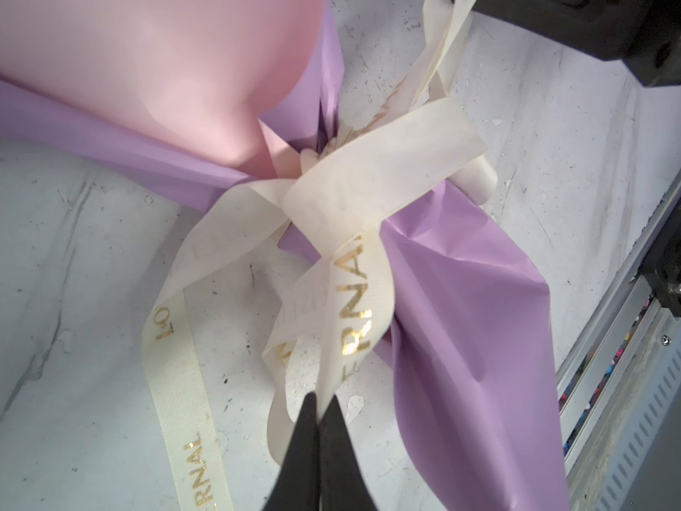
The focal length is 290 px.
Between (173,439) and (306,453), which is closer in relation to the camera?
(306,453)

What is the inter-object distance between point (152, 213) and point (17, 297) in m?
0.070

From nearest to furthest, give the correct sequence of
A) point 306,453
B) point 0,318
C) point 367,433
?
point 306,453 → point 0,318 → point 367,433

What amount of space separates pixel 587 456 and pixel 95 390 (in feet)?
1.250

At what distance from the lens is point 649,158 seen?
31.4cm

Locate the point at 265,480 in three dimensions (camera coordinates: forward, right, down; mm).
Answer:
(168, -45, 124)

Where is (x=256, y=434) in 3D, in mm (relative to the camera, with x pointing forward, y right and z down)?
(167, -50, 98)

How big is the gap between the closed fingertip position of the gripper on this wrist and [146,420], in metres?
0.114

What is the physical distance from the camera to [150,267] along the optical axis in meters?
0.149

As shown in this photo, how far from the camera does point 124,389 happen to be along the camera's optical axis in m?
0.144

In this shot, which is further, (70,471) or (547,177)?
(547,177)

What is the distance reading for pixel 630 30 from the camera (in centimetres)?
12.5

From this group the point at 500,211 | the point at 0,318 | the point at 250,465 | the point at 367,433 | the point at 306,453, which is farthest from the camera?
the point at 500,211

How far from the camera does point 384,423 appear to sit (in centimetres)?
19.7

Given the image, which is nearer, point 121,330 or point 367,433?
point 121,330

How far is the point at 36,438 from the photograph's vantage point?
13.0 centimetres

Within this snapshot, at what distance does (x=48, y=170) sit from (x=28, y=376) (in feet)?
0.311

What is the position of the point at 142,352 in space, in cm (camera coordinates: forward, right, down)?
(14.7, -10.6, 4.8)

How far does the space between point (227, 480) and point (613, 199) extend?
38.8cm

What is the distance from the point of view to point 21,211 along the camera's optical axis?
12.9 cm

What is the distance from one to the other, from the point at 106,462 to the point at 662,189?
514 mm

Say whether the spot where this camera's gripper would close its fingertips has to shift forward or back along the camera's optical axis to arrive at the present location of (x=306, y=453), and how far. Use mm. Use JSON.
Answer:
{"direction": "back", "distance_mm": 24}

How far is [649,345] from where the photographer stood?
307 millimetres

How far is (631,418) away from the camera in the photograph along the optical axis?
29.4 cm

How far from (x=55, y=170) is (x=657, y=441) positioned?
0.528 meters

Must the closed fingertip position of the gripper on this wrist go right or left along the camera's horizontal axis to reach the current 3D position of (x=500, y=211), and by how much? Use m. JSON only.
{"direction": "right", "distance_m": 0.135}

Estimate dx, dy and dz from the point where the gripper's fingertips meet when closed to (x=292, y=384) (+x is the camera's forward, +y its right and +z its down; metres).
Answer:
(0.080, -0.023, 0.023)
